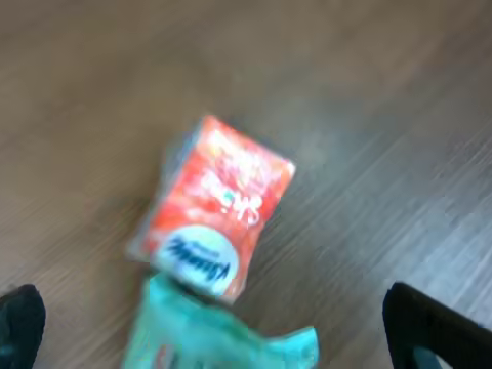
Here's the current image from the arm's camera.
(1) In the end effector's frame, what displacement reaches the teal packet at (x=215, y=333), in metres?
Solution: right 0.001 meters, down 0.042 meters and forward 0.024 meters
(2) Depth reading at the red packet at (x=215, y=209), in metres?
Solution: approximately 0.145 meters
